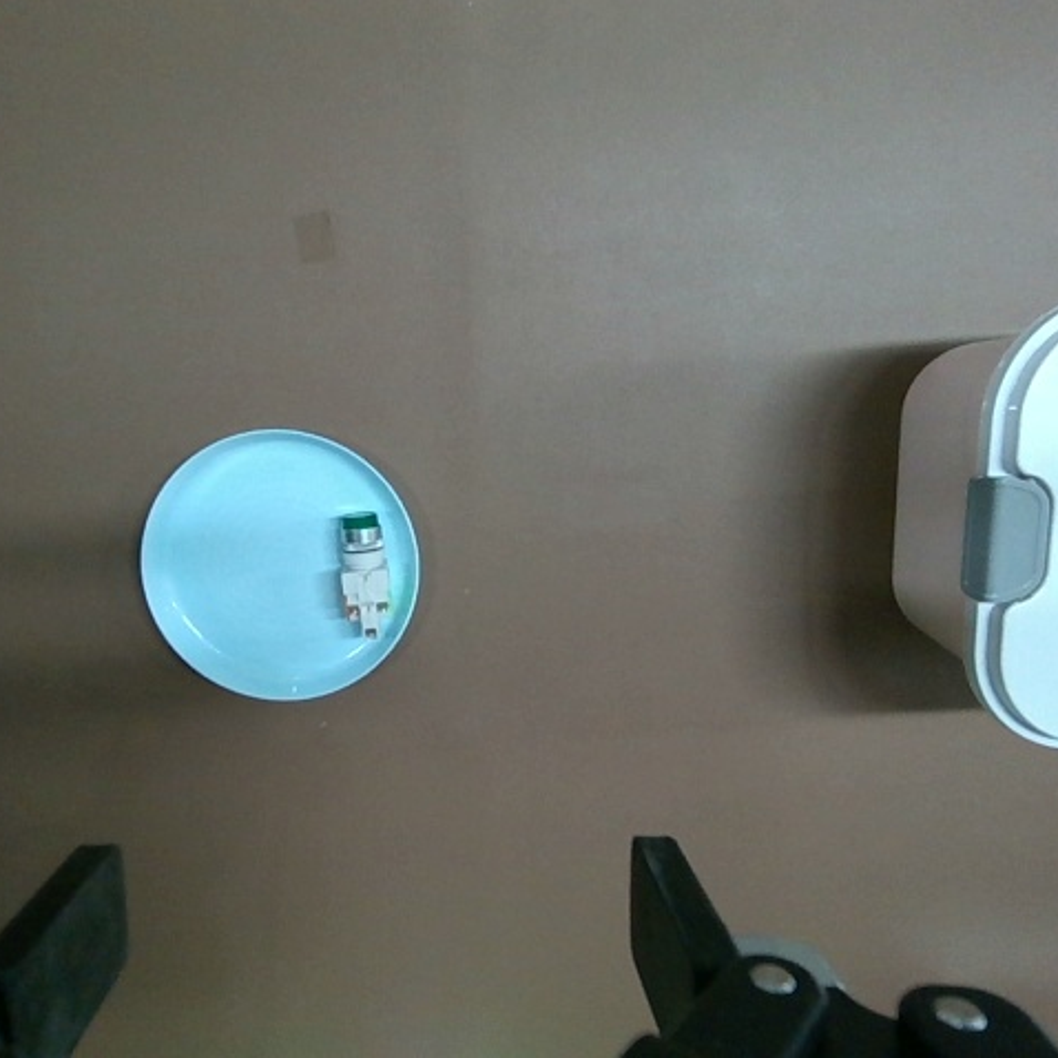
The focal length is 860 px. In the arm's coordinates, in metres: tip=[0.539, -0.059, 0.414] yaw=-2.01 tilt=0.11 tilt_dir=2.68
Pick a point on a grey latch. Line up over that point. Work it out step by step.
Grey latch: at (1008, 510)
Going straight down, the gripper lands at: (423, 503)
Error right in the picture ≈ 0.296 m
Error up in the picture ≈ 0.016 m
Picture right, in the arm's axes = (cos(yaw), sin(yaw)) = (cos(-2.01), sin(-2.01)) = (-0.425, -0.905)
Picture up, in the arm's axes = (-sin(yaw), cos(yaw)) = (0.905, -0.425)
Move = error right × picture right + error up × picture up = 0.296 × (-0.425, -0.905) + 0.016 × (0.905, -0.425) = (-0.111, -0.275) m
Target = tip + move = (0.539, -0.059) + (-0.111, -0.275) = (0.428, -0.334) m
Distance to move = √((-0.111)² + (-0.275)²) = 0.297 m
Lined up before the move (within 0.02 m)? 0.297 ≥ 0.02, so no
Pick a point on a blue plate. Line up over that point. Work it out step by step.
Blue plate: at (240, 558)
Going straight down, the gripper lands at: (423, 503)
Error right in the picture ≈ -0.124 m
Error up in the picture ≈ -0.034 m
Picture right, in the arm's axes = (cos(yaw), sin(yaw)) = (cos(-2.01), sin(-2.01)) = (-0.425, -0.905)
Picture up, in the arm's axes = (-sin(yaw), cos(yaw)) = (0.905, -0.425)
Move = error right × picture right + error up × picture up = -0.124 × (-0.425, -0.905) + (-0.034) × (0.905, -0.425) = (0.022, 0.127) m
Target = tip + move = (0.539, -0.059) + (0.022, 0.127) = (0.561, 0.068) m
Distance to move = √(0.022² + 0.127²) = 0.129 m
Lined up before the move (within 0.02 m)? 0.129 ≥ 0.02, so no
